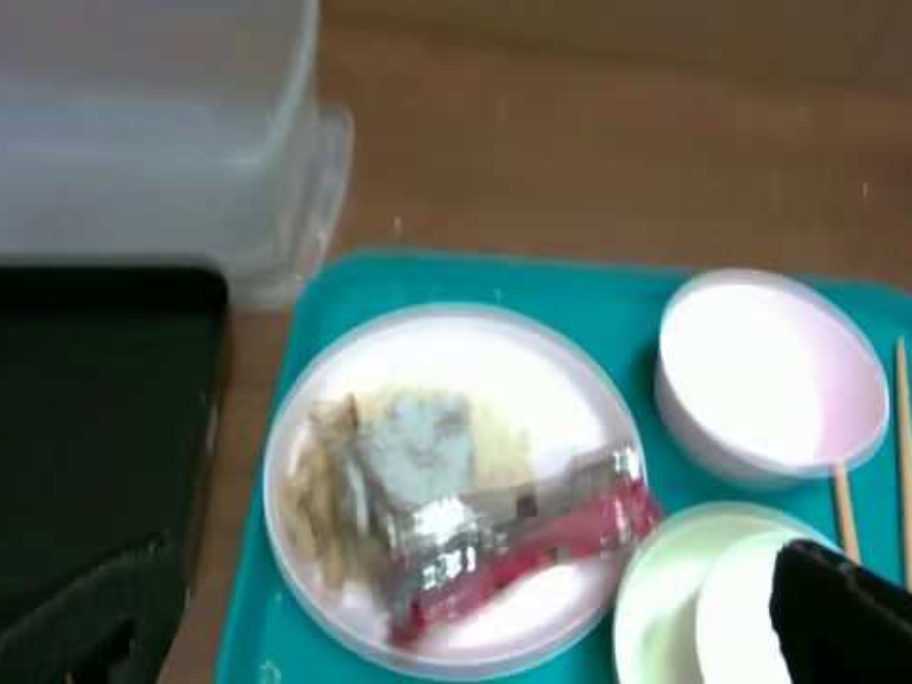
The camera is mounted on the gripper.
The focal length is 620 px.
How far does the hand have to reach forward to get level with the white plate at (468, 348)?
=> 250 millimeters forward.
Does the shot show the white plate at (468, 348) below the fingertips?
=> No.
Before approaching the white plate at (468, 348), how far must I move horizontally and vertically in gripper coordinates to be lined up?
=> 7 millimeters left, then 88 millimeters down.
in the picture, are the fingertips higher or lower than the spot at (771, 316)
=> Lower.
